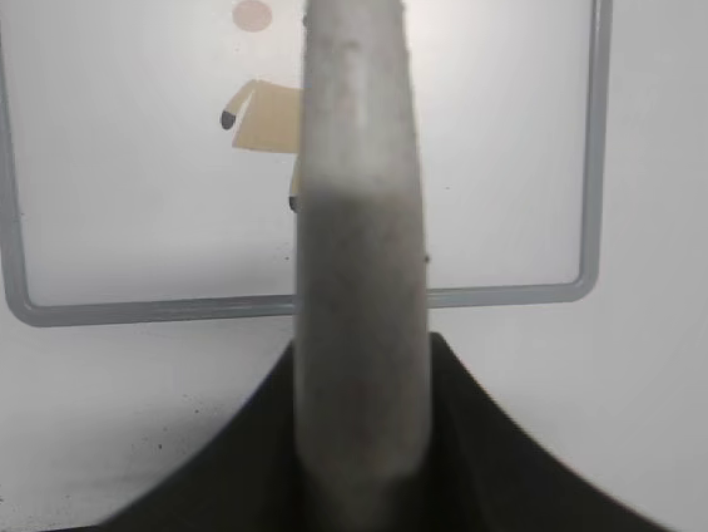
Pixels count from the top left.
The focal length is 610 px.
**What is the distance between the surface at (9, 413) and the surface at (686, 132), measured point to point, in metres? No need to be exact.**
0.28 metres

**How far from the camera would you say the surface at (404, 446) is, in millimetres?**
84 millimetres

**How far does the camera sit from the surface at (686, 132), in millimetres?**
237 millimetres

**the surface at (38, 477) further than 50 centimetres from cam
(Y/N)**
N

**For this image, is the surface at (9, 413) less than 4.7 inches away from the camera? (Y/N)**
N

